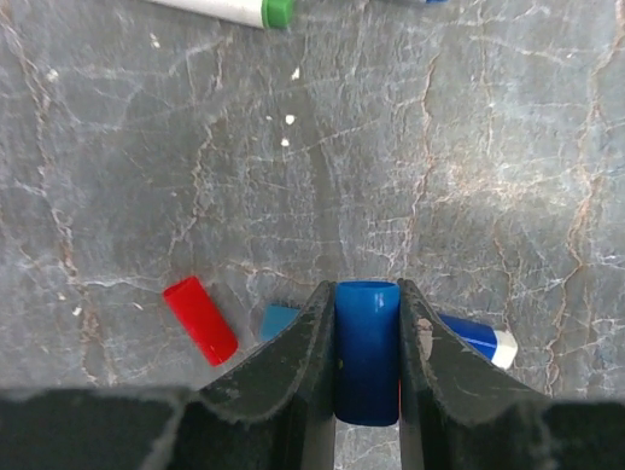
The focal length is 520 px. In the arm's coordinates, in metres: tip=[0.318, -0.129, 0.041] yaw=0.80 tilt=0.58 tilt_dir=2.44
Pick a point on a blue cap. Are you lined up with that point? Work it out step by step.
Blue cap: pixel (367, 350)
Where the gripper would land: (368, 291)
Error right in the picture ≈ 0.002 m
Error up in the picture ≈ 0.001 m
Picture right, in the arm's axes = (cos(yaw), sin(yaw)) = (cos(0.80), sin(0.80)) = (0.697, 0.717)
Picture up, in the arm's axes = (-sin(yaw), cos(yaw)) = (-0.717, 0.697)
Move = error right × picture right + error up × picture up = 0.002 × (0.697, 0.717) + 0.001 × (-0.717, 0.697) = (0.001, 0.002) m
Target = tip + move = (0.318, -0.129) + (0.001, 0.002) = (0.319, -0.127) m
Length of the move = √(0.001² + 0.002²) = 0.002 m
Lined up (within 0.02 m)? 0.002 < 0.02, so yes
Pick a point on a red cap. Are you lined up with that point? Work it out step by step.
Red cap: pixel (200, 318)
Where the gripper would land: (368, 291)
Error right in the picture ≈ -0.057 m
Error up in the picture ≈ -0.019 m
Picture right, in the arm's axes = (cos(yaw), sin(yaw)) = (cos(0.80), sin(0.80)) = (0.697, 0.717)
Picture up, in the arm's axes = (-sin(yaw), cos(yaw)) = (-0.717, 0.697)
Move = error right × picture right + error up × picture up = -0.057 × (0.697, 0.717) + (-0.019) × (-0.717, 0.697) = (-0.026, -0.054) m
Target = tip + move = (0.318, -0.129) + (-0.026, -0.054) = (0.292, -0.183) m
Length of the move = √((-0.026)² + (-0.054)²) = 0.060 m
Lined up (within 0.02 m)? 0.060 ≥ 0.02, so no
